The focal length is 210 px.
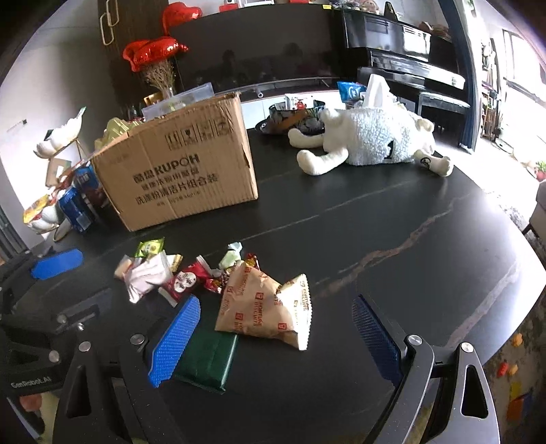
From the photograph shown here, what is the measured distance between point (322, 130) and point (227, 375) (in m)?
0.509

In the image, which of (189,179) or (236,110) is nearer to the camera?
(236,110)

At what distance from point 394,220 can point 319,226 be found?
104mm

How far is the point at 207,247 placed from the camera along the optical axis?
0.258m

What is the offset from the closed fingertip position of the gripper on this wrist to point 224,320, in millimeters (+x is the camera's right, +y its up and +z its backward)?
(-45, -36, -35)

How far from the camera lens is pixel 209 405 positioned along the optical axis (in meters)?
0.129

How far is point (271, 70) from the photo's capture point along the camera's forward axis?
1242 mm

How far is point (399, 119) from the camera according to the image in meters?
0.294

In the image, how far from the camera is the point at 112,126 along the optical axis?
385 millimetres

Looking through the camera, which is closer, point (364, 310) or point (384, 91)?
point (364, 310)

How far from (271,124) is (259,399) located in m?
0.532

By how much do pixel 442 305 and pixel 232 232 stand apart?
265 mm

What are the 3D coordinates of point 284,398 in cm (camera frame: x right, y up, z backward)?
(0.7, -13.1, -13.2)

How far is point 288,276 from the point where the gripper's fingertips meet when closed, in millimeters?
86

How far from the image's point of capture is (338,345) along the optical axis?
157 mm

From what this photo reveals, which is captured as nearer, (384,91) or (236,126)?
(236,126)

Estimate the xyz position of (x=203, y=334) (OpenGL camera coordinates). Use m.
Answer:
(-0.067, -0.091, -0.169)

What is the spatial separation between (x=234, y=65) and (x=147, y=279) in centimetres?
163.3

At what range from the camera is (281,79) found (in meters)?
1.306

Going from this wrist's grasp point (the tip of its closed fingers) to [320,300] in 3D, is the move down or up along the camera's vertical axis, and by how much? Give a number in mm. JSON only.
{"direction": "down", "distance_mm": 25}

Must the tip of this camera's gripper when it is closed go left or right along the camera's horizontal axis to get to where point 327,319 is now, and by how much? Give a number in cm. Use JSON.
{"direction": "right", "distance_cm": 4.5}

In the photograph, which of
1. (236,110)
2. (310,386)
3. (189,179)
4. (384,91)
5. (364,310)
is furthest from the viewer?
(384,91)

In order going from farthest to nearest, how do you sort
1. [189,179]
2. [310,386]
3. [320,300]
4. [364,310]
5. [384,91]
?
[384,91]
[189,179]
[320,300]
[310,386]
[364,310]

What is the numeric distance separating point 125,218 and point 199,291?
0.195m

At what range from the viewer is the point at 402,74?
0.990 metres

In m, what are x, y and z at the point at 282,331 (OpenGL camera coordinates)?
(0.005, -0.075, -0.153)

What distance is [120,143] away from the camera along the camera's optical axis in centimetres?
19.7
